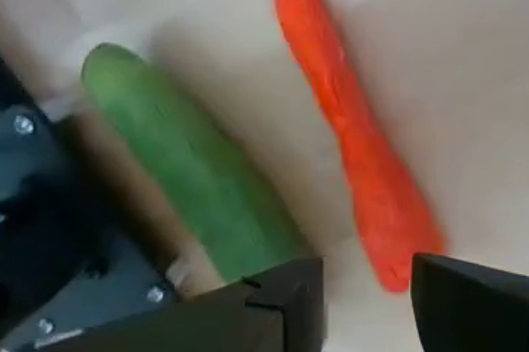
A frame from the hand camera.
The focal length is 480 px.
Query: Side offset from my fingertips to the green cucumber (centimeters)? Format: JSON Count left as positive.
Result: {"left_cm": 6.6}
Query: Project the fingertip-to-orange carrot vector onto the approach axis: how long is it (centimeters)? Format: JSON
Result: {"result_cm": 9.4}
